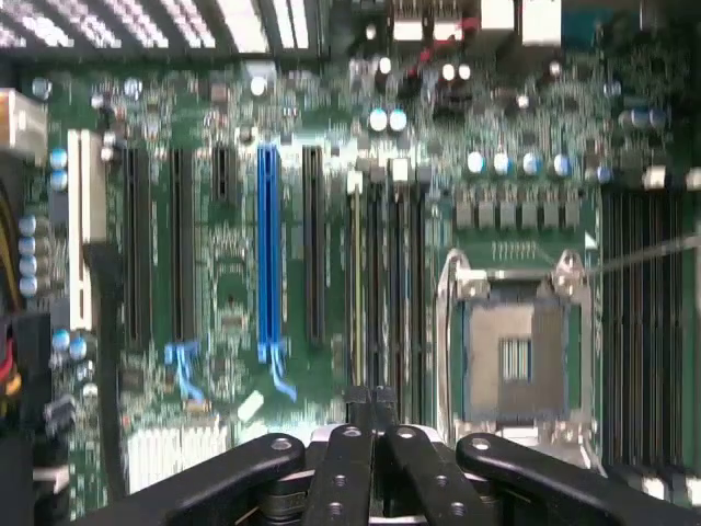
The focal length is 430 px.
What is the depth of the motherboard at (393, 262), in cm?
20.2
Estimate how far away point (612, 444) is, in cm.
20.5
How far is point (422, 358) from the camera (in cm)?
20.4
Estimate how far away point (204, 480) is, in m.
0.08
